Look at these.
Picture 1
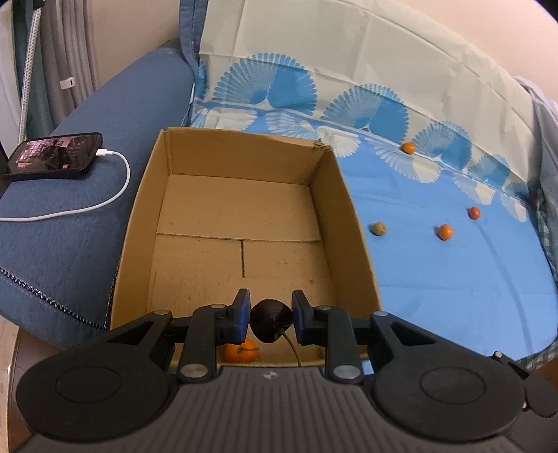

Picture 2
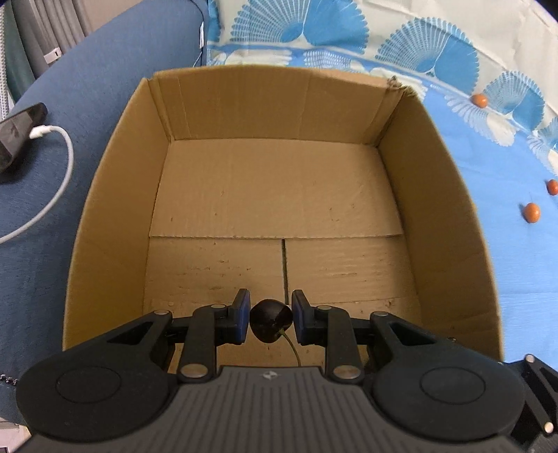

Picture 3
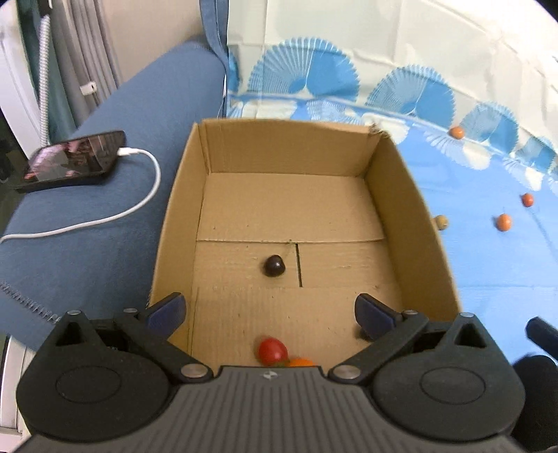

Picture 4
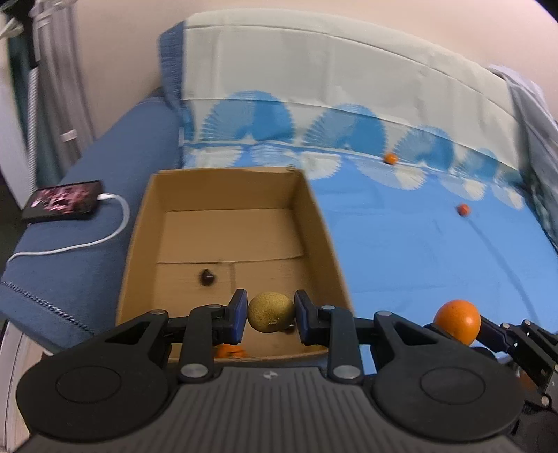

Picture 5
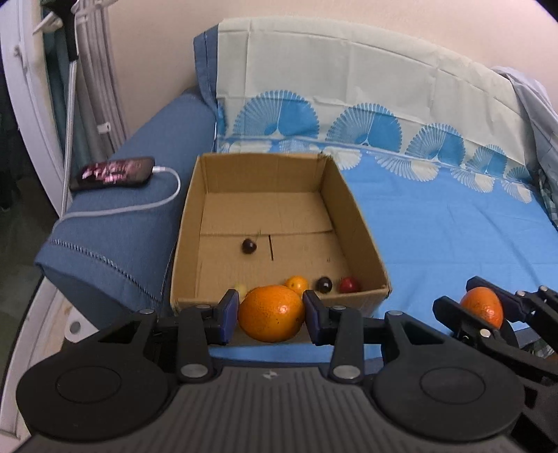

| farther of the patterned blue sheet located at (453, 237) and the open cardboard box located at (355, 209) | the patterned blue sheet |
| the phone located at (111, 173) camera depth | 37.2 cm |
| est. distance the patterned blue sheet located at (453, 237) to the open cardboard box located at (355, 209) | 34.5 cm |
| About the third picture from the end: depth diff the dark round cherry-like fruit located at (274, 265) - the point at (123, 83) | -42.2 cm |
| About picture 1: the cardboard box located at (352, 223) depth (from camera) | 33.5 cm |
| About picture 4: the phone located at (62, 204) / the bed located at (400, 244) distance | 65.4 cm |
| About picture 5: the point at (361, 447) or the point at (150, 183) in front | the point at (361, 447) |
